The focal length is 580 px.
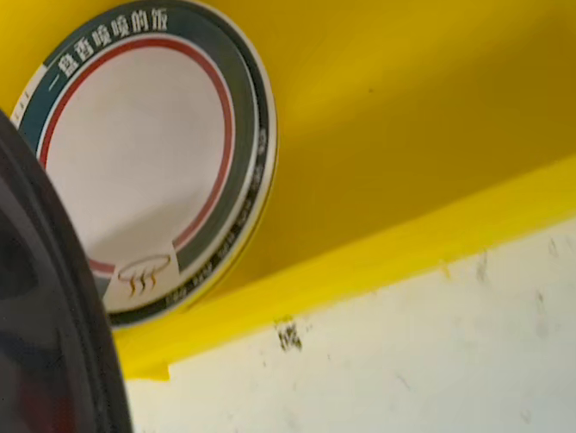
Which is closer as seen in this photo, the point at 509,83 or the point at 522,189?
the point at 522,189

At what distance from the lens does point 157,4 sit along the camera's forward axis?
35.1 cm

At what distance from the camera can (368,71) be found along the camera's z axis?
13.15 inches

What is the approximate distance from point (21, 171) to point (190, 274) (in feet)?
0.646

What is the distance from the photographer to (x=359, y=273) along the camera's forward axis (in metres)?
0.221

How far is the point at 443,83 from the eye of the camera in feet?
1.055

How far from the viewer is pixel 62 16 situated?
1.159 feet

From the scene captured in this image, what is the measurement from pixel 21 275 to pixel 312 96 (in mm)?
246

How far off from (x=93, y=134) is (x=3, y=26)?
3.54 inches

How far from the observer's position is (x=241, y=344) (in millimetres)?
326

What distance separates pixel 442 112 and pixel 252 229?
110 mm

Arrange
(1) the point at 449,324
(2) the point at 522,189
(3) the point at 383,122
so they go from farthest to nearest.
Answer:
(3) the point at 383,122 → (1) the point at 449,324 → (2) the point at 522,189

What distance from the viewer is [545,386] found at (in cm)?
28.7

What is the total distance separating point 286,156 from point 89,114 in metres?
0.134

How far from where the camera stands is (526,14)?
318mm

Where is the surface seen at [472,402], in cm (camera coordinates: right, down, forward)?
(7.5, 7.4, 29.3)

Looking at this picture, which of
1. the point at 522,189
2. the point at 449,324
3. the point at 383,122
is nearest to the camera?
the point at 522,189

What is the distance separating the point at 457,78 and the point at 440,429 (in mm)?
157

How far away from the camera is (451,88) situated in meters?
0.320

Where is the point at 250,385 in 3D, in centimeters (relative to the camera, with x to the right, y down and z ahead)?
(-2.3, 8.2, 32.0)

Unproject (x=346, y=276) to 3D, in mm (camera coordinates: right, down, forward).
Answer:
(18, 19, 222)
